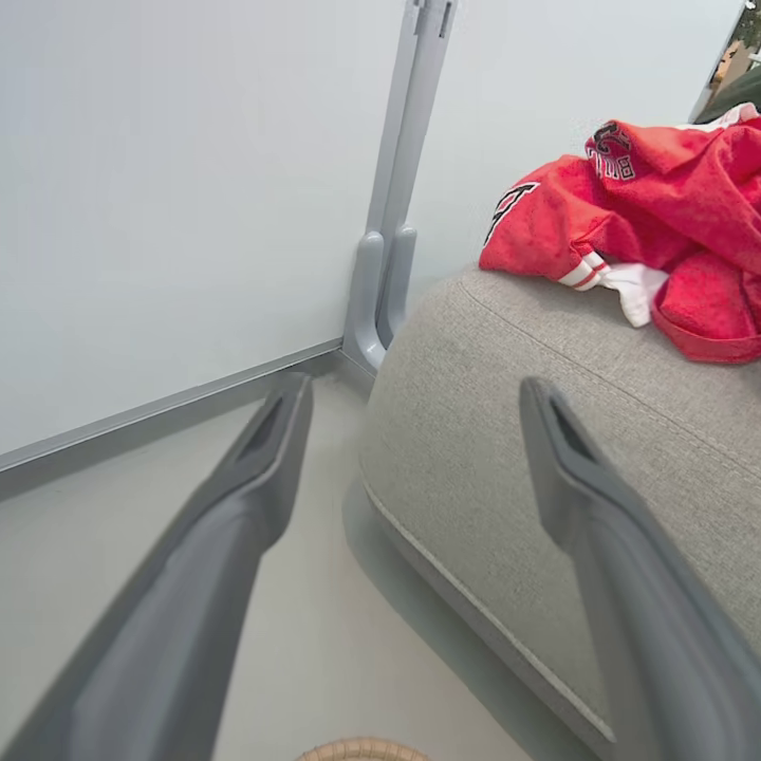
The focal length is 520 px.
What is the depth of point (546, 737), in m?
0.445
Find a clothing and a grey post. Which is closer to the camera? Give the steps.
Clothing: pixel (706, 243), depth ≈ 32.5 cm
Grey post: pixel (384, 263), depth ≈ 72.3 cm
Depths: 32.5 < 72.3
Closer to the camera: clothing
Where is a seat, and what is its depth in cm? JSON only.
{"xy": [728, 508], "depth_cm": 27.9}
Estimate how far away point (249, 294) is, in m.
0.586
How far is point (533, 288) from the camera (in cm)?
38.4
